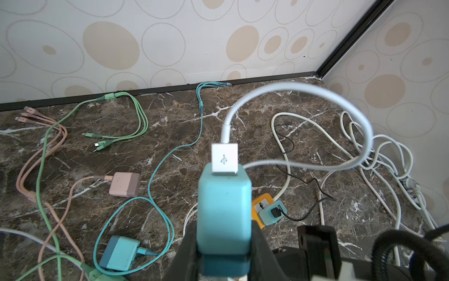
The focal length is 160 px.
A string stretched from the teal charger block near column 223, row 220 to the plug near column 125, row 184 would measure 11.8 in.
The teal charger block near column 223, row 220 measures 1.0 in across.
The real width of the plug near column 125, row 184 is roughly 2.0 in.
